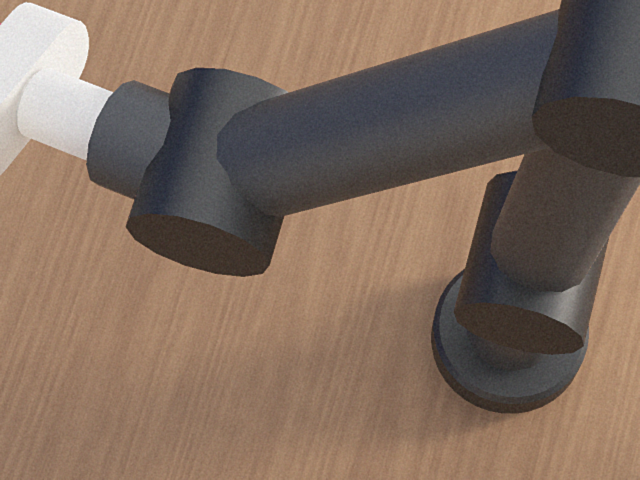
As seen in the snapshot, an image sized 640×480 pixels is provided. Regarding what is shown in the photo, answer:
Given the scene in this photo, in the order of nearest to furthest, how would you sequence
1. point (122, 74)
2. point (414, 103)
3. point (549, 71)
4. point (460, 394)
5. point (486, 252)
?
point (549, 71) < point (414, 103) < point (486, 252) < point (460, 394) < point (122, 74)

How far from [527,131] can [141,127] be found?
0.801 ft

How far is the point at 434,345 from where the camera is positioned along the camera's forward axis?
4.437ft

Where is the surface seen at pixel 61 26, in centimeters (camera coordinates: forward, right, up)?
(112.5, -15.5, 12.8)

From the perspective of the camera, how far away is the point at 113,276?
1391 millimetres

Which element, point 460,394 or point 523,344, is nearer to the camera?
point 523,344

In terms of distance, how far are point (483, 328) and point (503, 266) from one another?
0.067 meters

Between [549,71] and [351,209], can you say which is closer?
[549,71]

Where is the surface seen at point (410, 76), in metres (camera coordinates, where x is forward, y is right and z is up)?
(0.964, 0.046, 0.084)

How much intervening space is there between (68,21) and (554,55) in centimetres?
35.3

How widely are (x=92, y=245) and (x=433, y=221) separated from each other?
25.5 cm

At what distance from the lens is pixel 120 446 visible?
1347 mm

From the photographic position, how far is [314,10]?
146.8 centimetres

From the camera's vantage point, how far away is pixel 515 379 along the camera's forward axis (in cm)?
133.1

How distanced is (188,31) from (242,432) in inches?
12.72

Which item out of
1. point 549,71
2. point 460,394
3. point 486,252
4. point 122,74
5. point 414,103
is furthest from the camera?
point 122,74

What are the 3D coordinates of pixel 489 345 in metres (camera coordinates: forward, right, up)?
(1.302, 0.117, -0.073)

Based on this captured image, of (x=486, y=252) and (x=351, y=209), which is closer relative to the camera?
(x=486, y=252)

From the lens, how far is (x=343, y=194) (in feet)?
3.333

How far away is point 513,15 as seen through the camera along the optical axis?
146.9cm

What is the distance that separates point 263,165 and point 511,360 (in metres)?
0.355

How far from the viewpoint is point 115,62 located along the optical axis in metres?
1.451

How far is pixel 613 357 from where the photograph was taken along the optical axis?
1374 mm
